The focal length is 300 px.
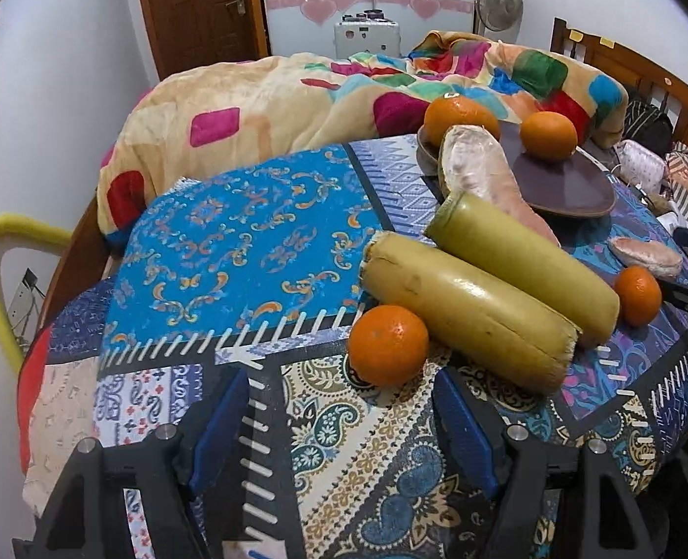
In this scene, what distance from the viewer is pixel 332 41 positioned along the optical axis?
4.918ft

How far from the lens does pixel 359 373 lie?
0.115m

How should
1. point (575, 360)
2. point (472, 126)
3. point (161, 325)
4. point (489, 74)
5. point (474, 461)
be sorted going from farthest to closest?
point (489, 74), point (472, 126), point (161, 325), point (575, 360), point (474, 461)

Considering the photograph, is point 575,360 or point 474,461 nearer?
point 474,461

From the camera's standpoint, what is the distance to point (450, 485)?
90 mm

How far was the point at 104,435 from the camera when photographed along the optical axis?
0.107 metres

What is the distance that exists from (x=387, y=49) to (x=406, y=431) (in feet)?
5.929

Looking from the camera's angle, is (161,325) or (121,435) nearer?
(121,435)

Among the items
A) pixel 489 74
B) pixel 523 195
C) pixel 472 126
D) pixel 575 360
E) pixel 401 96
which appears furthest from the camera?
pixel 489 74

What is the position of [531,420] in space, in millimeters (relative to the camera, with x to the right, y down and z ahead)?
(82, 60, 103)

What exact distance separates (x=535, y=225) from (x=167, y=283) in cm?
23.6

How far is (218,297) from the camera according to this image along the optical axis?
16.5 cm

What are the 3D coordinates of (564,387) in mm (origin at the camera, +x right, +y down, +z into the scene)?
(106, 50, 109)

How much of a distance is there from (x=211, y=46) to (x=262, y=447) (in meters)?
2.725

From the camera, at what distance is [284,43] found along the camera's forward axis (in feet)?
4.806

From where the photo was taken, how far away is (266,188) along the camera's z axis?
0.236 meters

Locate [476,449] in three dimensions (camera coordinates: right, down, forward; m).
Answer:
(0.037, 0.047, 0.069)

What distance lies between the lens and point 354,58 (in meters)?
0.860

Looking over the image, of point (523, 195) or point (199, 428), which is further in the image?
point (523, 195)

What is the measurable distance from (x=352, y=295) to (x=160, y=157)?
0.511 m

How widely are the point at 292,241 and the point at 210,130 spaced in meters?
0.384

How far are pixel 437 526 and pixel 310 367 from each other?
89 millimetres

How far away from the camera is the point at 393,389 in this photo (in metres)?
0.122
